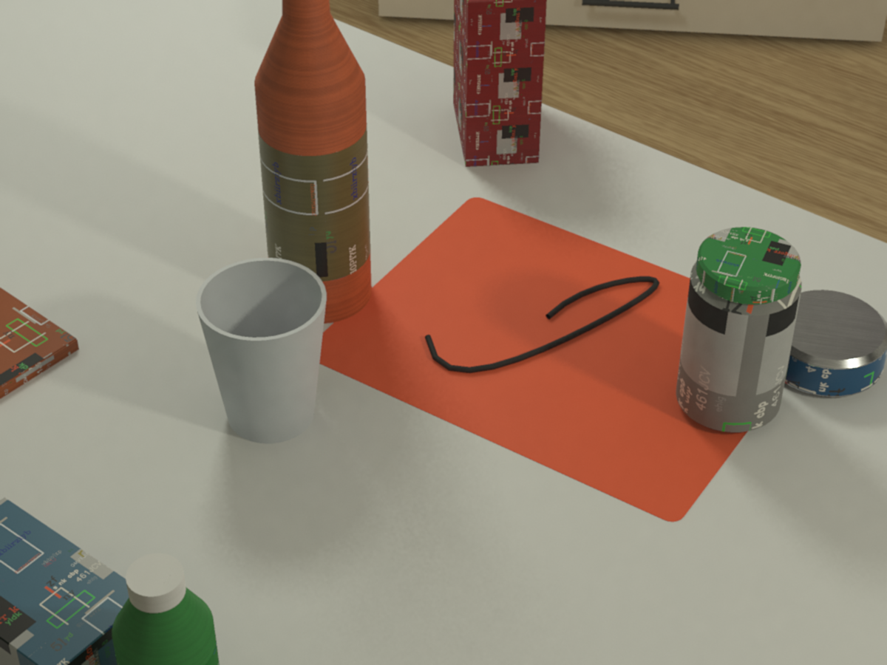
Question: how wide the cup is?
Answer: Roughly 7.5 cm.

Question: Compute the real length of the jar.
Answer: Roughly 14.1 cm.

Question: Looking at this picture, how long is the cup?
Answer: Roughly 12.4 cm.

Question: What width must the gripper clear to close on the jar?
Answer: Roughly 7.1 cm.

